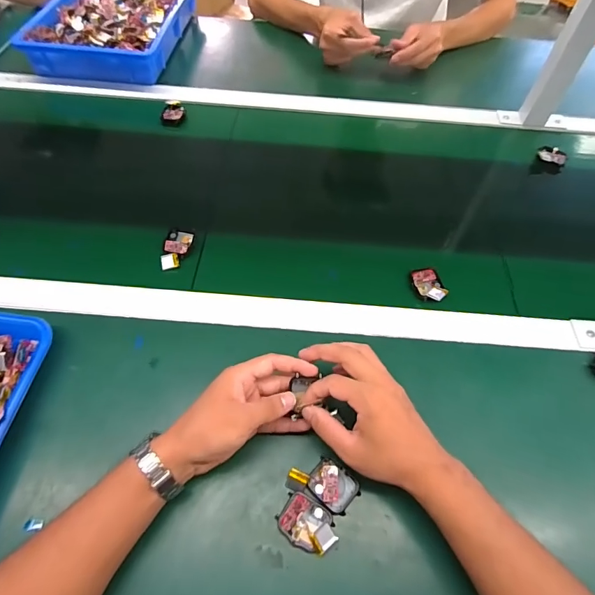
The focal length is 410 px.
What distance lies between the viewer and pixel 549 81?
63.5 cm

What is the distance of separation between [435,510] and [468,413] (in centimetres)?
13.2

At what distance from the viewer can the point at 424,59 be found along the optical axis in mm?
726

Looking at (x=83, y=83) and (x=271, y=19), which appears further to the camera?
(x=271, y=19)

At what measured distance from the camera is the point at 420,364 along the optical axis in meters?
0.453

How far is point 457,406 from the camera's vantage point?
43.7 centimetres

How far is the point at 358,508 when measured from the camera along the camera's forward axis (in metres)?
0.385

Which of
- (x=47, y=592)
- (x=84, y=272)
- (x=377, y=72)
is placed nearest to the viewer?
(x=47, y=592)

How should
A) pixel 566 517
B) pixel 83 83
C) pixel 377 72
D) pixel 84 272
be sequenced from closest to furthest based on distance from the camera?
pixel 566 517
pixel 84 272
pixel 83 83
pixel 377 72

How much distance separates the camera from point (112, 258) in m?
0.660

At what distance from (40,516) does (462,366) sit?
0.440 metres

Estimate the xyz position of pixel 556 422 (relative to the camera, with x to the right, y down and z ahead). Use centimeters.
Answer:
(27.2, 13.1, 42.9)

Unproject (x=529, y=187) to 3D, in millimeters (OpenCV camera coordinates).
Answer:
(397, -188, 687)

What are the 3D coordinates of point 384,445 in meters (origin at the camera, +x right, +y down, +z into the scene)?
(0.072, 0.122, 0.341)

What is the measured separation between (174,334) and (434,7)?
0.939 metres

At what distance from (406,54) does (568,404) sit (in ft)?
2.051

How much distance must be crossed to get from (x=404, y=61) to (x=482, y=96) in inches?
12.15

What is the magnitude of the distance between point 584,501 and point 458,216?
70.9cm

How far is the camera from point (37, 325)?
435 millimetres

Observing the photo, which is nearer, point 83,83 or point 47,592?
point 47,592

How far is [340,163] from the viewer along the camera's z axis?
43.25 inches

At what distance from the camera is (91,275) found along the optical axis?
64.4cm

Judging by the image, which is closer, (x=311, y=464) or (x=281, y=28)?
(x=311, y=464)
